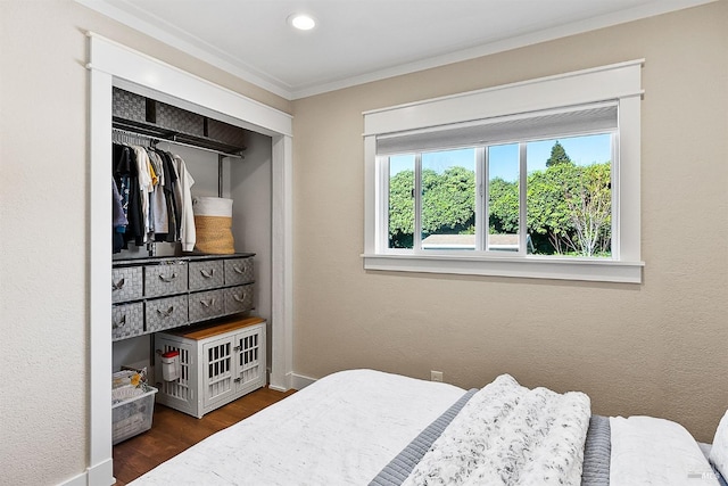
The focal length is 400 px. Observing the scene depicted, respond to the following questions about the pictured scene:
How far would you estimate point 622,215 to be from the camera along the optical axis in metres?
2.21

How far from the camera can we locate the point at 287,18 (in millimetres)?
2281

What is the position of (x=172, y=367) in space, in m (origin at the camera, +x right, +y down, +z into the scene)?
(-1.41, 0.91, 2.95)

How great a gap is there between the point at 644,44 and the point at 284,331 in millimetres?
3109

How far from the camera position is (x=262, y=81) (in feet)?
10.2

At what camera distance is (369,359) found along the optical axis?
3.04m

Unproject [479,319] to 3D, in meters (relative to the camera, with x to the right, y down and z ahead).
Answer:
(0.76, 0.50, 2.62)

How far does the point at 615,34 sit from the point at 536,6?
49 cm

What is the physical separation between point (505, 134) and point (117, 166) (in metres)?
2.50

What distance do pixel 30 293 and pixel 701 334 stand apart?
3.30m

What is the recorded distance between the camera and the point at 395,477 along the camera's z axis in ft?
3.69

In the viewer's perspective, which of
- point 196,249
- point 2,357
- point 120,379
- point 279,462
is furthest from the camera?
point 196,249

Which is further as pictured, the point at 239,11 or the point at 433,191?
the point at 433,191

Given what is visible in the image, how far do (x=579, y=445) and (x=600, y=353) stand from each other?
132cm

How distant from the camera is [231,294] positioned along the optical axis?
333 cm

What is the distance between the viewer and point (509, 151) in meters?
2.68

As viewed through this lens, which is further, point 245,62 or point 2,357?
point 245,62

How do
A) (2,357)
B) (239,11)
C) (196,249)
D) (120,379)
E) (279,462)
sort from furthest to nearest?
(196,249), (120,379), (239,11), (2,357), (279,462)

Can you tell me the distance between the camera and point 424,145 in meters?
2.89

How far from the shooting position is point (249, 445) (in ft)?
4.26

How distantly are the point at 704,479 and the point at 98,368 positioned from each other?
2498mm

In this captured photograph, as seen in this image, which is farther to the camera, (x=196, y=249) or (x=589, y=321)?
(x=196, y=249)

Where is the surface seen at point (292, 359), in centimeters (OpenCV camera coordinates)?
(-61, 100, 343)
